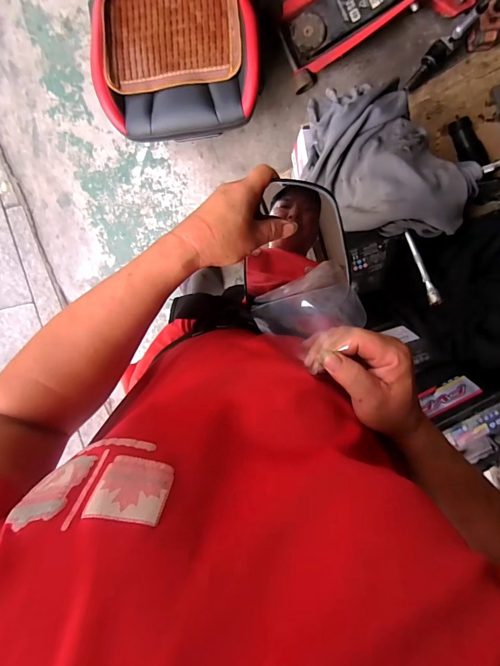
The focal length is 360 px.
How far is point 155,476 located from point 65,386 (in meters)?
0.15

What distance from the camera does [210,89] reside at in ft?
3.30

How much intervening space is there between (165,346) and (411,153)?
2.282 ft

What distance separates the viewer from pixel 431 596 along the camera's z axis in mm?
189

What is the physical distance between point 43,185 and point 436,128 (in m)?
1.56

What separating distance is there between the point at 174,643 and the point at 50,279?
167.0 centimetres

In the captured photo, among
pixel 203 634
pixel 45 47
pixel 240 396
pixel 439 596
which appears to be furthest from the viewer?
pixel 45 47

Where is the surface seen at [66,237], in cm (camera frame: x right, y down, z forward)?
(-78.3, -42.3, 151.0)

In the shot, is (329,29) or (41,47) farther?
(41,47)

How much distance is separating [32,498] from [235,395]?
14.7 cm

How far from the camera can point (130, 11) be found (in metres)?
1.01

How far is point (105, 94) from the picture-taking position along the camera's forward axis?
1.02m

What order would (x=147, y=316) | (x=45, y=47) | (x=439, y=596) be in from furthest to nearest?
(x=45, y=47) > (x=147, y=316) > (x=439, y=596)

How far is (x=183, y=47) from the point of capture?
39.31 inches

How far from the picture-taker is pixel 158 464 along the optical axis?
0.742ft

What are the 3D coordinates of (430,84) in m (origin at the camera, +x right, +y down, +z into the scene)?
(0.631, -0.876, 1.162)

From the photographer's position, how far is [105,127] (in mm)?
1344

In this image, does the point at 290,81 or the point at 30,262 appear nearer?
the point at 290,81

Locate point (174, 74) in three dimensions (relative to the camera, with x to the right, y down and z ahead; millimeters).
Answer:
(-226, -784, 1010)

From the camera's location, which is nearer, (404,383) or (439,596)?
(439,596)

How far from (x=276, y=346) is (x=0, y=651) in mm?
274

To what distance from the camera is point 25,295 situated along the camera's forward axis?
1558mm

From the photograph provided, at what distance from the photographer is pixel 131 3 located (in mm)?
1003
